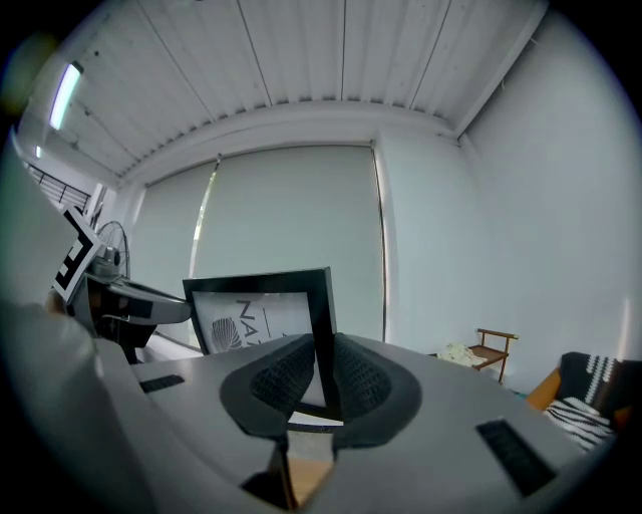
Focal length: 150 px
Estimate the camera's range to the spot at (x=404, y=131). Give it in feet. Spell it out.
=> Four feet.
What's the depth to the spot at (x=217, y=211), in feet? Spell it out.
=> Five feet.
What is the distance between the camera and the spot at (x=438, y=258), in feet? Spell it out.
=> Three feet.
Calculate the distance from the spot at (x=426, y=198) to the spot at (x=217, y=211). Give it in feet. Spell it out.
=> Seven feet.
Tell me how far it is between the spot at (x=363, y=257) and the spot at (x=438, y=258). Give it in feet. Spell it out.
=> Two feet.
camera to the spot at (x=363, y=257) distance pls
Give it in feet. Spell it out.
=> Four feet.
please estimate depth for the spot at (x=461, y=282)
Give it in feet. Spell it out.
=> Three feet.
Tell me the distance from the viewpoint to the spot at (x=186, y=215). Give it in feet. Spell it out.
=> Five feet.
